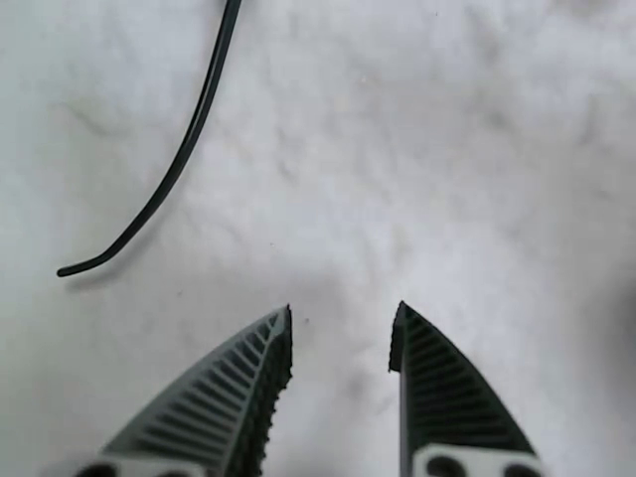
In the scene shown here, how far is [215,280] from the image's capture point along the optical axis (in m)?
0.149

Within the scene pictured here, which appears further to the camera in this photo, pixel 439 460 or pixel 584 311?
pixel 584 311

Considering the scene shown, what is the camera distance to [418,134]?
0.134 m

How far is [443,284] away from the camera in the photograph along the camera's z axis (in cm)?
13.6

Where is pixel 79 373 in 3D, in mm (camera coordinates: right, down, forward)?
(-81, 49, 160)

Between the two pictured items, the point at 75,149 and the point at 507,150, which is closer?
the point at 507,150

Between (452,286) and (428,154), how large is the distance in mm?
40

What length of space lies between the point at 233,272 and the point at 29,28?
0.110m

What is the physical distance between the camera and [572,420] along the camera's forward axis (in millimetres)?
135

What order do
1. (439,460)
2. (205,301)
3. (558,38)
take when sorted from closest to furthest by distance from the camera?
(439,460) → (558,38) → (205,301)

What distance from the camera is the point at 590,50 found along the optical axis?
0.408 feet

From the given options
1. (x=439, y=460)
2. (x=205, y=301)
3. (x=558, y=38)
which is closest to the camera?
(x=439, y=460)

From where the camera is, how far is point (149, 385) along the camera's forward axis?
0.156 m

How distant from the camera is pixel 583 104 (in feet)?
0.413

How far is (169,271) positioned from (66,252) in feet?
0.127

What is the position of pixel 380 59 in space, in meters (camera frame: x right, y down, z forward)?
(0.021, -0.052, 0.134)

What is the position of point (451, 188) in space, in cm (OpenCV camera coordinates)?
(4.2, -1.3, 13.4)

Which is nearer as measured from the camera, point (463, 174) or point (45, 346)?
point (463, 174)

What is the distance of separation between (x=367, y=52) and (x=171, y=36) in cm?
6.3

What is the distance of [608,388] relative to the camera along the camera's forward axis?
0.434 feet

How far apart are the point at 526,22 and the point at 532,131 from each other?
0.099ft

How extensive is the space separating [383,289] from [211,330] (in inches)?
2.30

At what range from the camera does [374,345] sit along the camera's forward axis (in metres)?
0.141
